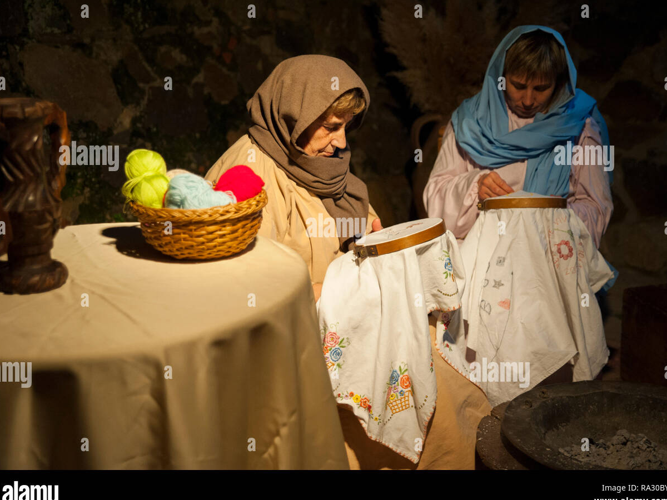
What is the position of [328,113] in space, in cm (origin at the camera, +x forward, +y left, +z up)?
(210, 2, 46)

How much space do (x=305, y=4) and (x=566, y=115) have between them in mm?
1740

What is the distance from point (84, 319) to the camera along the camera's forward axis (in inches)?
42.9

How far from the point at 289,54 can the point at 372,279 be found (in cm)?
206

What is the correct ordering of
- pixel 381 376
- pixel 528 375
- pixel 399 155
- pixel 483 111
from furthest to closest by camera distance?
pixel 399 155
pixel 483 111
pixel 528 375
pixel 381 376

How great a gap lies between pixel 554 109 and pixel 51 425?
6.99ft

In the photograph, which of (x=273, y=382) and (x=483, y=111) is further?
(x=483, y=111)

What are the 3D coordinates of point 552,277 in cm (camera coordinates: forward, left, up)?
(215, -75, -10)

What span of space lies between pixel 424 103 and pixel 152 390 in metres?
2.70

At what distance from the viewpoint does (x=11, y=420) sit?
3.26 ft

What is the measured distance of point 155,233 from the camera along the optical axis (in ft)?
4.47

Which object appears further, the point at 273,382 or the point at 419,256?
the point at 419,256

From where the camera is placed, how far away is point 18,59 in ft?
7.66

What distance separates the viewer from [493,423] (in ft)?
5.93

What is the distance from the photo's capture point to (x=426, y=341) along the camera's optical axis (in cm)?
176

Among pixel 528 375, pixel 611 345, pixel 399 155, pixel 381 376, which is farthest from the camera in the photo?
pixel 399 155

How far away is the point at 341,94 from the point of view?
81.2 inches

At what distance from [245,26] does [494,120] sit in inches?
57.1

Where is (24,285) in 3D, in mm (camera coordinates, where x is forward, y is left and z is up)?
(1185, 587, -68)

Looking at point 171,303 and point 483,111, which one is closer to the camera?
point 171,303

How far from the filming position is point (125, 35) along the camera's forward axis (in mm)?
2706

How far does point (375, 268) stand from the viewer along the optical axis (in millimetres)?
1808

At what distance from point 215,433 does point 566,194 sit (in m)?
1.88
